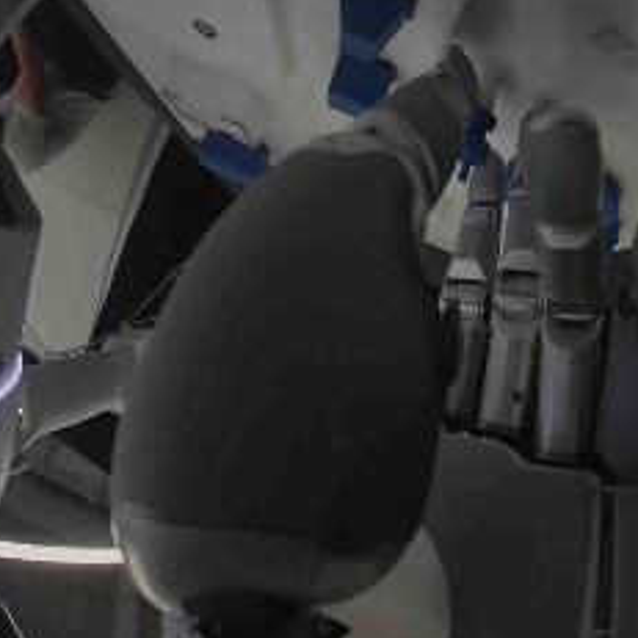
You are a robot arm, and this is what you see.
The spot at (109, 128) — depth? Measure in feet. 5.3 ft
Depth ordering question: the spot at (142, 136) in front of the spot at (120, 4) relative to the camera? no
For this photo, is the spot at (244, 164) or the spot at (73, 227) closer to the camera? the spot at (244, 164)
